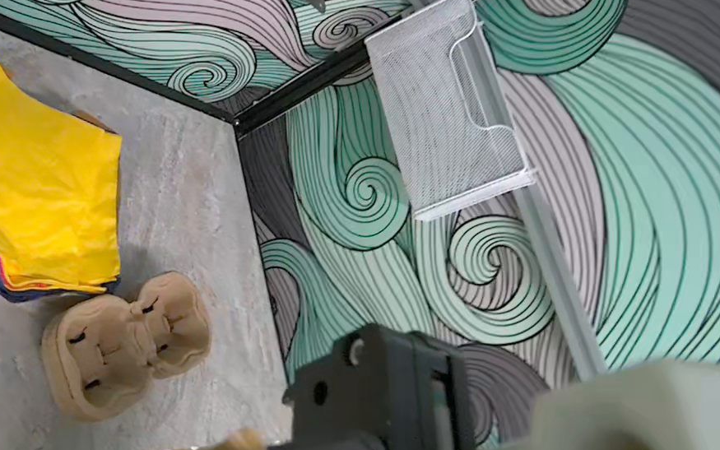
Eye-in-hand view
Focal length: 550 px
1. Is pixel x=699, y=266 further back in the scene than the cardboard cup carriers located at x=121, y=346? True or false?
true
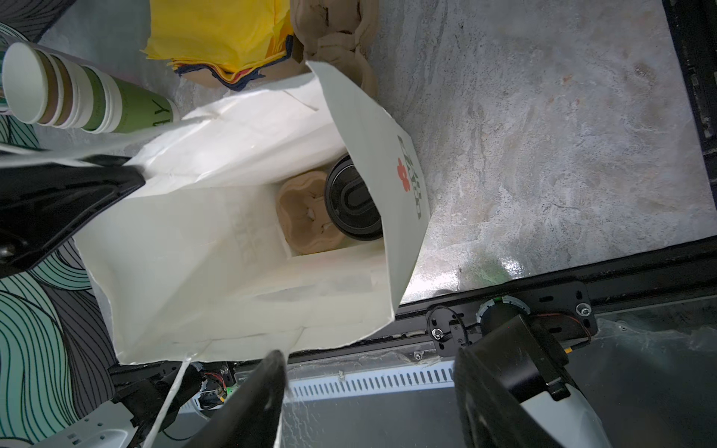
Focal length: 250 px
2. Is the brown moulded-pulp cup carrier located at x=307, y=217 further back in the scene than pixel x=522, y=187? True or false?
true
